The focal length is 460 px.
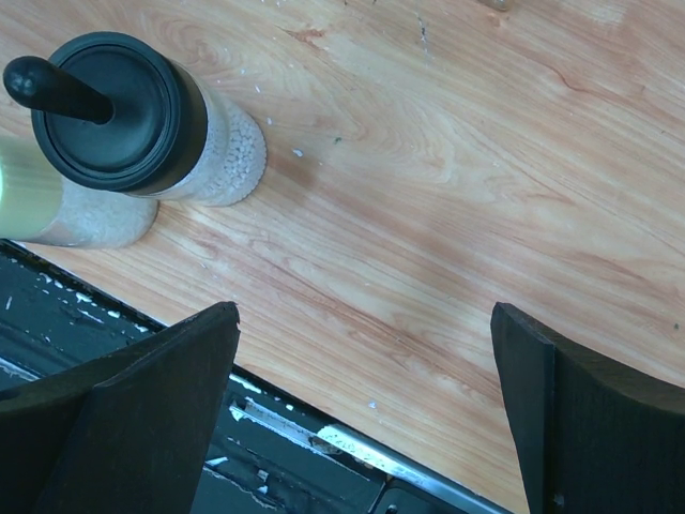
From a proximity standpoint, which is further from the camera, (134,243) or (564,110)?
(134,243)

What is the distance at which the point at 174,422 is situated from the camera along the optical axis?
0.360 ft

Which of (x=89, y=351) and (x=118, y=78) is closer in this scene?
(x=118, y=78)

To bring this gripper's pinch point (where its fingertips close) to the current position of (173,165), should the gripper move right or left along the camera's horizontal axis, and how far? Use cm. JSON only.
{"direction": "left", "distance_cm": 7.4}

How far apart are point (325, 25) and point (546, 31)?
132 mm

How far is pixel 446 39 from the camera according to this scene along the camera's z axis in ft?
0.885

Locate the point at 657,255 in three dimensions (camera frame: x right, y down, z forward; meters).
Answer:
(0.189, -0.001, 0.259)

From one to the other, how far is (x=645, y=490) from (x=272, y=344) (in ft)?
0.826

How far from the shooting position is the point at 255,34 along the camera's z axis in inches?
11.26

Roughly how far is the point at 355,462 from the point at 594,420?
246 millimetres

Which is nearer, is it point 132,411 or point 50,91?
point 132,411

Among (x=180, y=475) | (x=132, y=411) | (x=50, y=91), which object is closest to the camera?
(x=132, y=411)

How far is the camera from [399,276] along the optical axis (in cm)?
28.2

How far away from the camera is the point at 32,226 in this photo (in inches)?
8.66

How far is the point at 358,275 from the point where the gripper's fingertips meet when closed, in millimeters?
137

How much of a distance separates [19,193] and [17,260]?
0.142 metres

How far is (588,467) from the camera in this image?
0.077 metres

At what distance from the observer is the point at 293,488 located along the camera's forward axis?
0.300 meters

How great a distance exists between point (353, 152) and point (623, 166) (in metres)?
0.162

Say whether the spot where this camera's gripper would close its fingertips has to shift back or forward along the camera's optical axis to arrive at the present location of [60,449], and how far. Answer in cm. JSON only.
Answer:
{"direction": "back", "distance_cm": 7.6}

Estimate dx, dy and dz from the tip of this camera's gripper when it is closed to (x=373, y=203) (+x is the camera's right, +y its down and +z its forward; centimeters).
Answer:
(1.2, -5.1, 13.3)

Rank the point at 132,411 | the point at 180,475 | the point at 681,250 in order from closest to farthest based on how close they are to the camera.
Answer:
the point at 132,411, the point at 180,475, the point at 681,250

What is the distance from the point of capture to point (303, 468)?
299mm

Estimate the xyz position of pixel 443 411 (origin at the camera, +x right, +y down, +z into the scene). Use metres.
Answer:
(0.064, 0.097, 0.283)

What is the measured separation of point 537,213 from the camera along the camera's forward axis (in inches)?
10.55

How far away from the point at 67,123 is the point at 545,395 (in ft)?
0.636

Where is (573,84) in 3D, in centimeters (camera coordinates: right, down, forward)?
(13.7, -10.3, 26.1)
